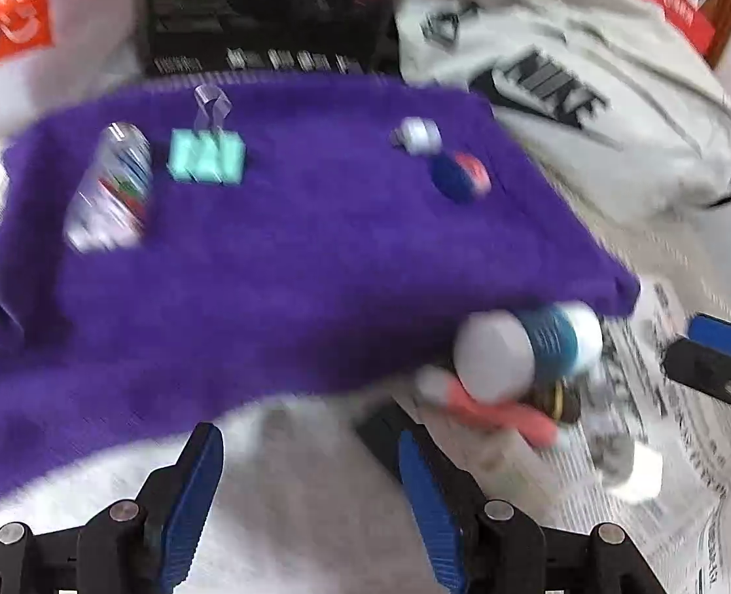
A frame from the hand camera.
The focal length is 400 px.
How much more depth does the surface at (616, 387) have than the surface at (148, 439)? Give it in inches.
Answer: That's about 3.2in.
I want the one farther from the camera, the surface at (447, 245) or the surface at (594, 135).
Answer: That would be the surface at (594, 135).
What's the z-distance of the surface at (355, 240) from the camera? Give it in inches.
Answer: The depth is 8.6in.
